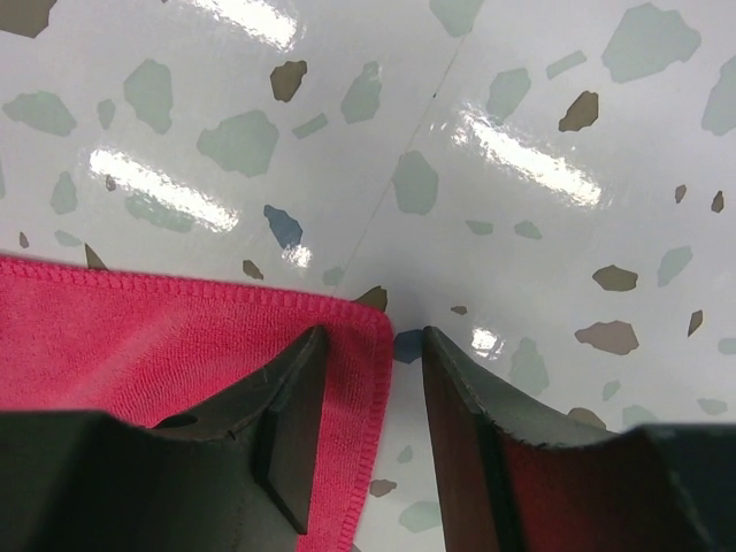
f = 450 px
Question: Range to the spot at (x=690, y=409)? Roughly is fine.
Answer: 157 mm.

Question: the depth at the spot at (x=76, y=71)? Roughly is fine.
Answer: 128 mm.

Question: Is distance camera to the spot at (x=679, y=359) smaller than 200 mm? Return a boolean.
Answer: True

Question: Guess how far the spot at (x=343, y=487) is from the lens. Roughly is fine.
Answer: 174 mm.

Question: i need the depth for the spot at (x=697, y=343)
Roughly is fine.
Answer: 148 mm.

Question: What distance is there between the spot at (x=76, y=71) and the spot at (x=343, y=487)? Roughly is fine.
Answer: 164 mm.

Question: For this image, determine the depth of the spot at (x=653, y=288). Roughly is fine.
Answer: 142 mm.

